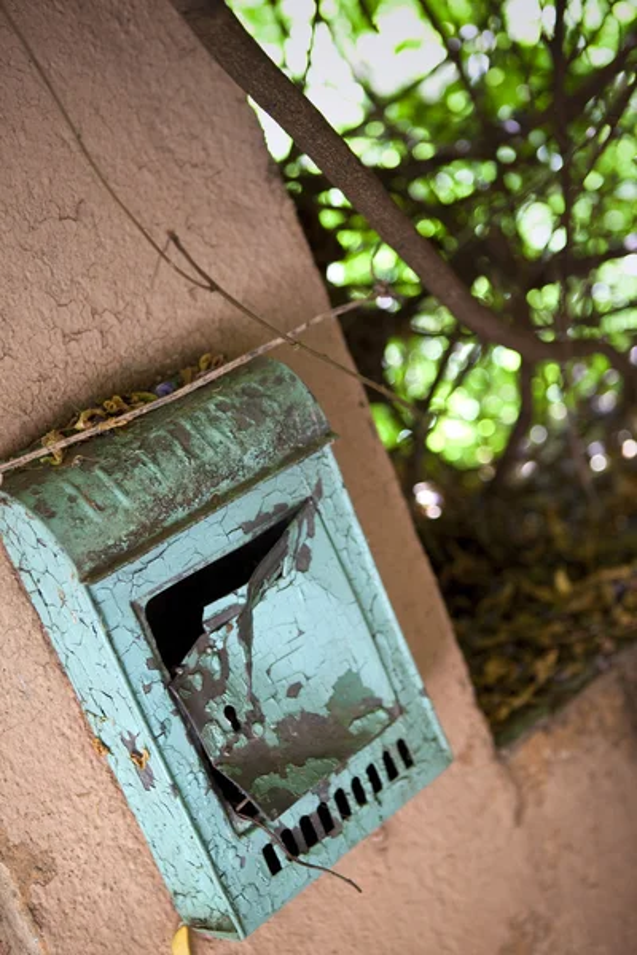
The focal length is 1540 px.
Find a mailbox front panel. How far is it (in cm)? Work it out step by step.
Pixel: (273, 683)
Opposite edges: (244, 497), (306, 884)
Apparent span = √((306 - 244)² + (884 - 497)²) = 392 px
Physical span ≈ 23.8 cm
Distance = focal length × physical span / apparent span = 1540 × 23.8 / 392 = 93.5 cm
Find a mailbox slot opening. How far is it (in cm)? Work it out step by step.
Pixel: (203, 592)
Opposite edges: (155, 642), (297, 508)
Apparent span = √((297 - 155)² + (642 - 508)²) = 195 px
Physical span ≈ 12.0 cm
Distance = focal length × physical span / apparent span = 1540 × 12.0 / 195 = 94.8 cm
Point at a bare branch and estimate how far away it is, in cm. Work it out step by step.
Pixel: (516, 427)
Opposite edges: (496, 489), (532, 365)
Apparent span = √((532 - 496)² + (489 - 365)²) = 129 px
Physical span ≈ 12.1 cm
Distance = focal length × physical span / apparent span = 1540 × 12.1 / 129 = 144.4 cm
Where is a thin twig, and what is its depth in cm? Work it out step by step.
Pixel: (284, 335)
Opposite edges: (169, 236), (414, 411)
Apparent span = √((414 - 169)² + (411 - 236)²) = 301 px
Physical span ≈ 19.1 cm
Distance = focal length × physical span / apparent span = 1540 × 19.1 / 301 = 97.7 cm
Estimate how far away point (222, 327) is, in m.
1.022
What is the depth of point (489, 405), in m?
1.482
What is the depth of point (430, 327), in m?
1.383
